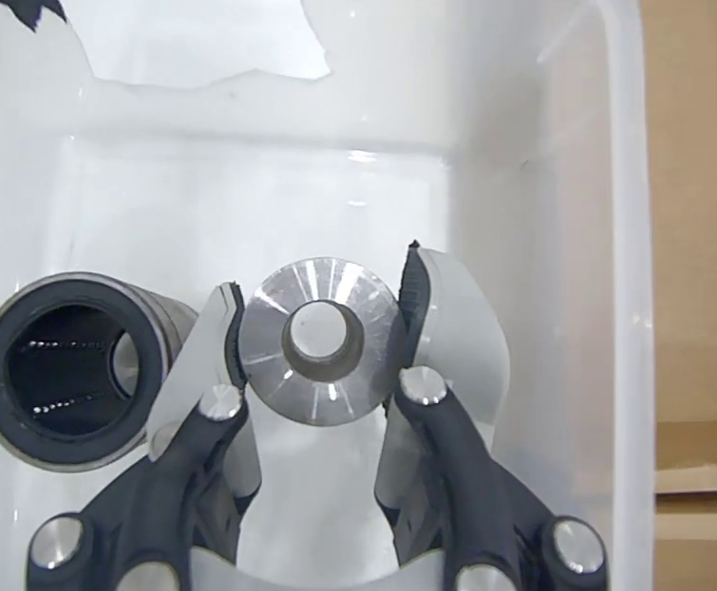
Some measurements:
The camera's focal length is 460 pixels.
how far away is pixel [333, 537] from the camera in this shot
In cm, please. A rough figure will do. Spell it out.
Eighteen centimetres.
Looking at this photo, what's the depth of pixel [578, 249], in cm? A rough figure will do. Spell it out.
Twelve centimetres.
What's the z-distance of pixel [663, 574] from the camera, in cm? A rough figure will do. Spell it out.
Nineteen centimetres.
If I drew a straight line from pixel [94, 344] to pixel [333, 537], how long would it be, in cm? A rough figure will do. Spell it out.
Twelve centimetres.
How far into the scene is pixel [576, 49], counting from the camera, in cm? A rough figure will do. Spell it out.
Twelve centimetres.
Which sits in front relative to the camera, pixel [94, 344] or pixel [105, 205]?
Pixel [94, 344].
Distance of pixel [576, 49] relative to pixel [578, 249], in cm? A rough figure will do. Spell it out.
Five centimetres.
